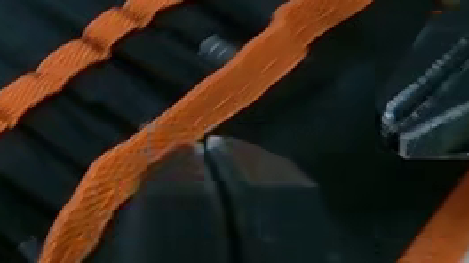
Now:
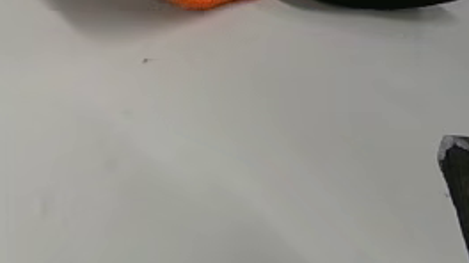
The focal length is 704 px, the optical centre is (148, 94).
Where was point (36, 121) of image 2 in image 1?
out of view
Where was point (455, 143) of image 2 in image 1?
on the gripper
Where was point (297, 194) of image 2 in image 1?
out of view
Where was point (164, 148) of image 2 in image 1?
out of view
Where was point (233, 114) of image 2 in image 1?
out of view
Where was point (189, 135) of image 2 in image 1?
out of view
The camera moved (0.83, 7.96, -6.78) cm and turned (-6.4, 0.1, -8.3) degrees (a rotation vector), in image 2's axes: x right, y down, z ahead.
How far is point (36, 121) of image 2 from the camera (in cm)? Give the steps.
Same point in image 1: out of view, so can't triangulate
Depth by eye ≈ 16.2 cm
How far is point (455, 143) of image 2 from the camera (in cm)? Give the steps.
Same point in image 1: it moves with the camera, so can't triangulate
Depth by eye ≈ 10.0 cm
